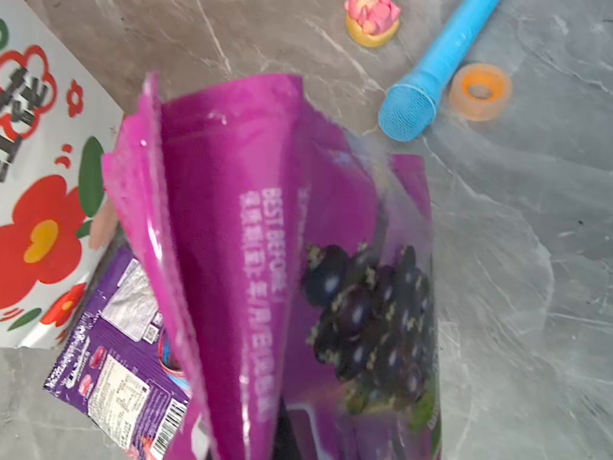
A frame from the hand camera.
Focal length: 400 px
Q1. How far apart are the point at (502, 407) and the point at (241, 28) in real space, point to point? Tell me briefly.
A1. I get 17.4 inches.

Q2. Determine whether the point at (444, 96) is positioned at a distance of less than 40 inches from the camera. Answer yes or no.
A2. Yes

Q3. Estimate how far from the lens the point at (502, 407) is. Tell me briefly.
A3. Maybe 13.0 inches.

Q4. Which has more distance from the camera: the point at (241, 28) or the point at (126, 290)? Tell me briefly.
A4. The point at (241, 28) is more distant.

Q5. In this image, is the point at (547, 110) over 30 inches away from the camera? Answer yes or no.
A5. No

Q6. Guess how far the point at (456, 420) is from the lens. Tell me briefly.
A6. It's 12.9 inches away.

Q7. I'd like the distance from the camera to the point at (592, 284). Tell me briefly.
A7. Roughly 13.7 inches.

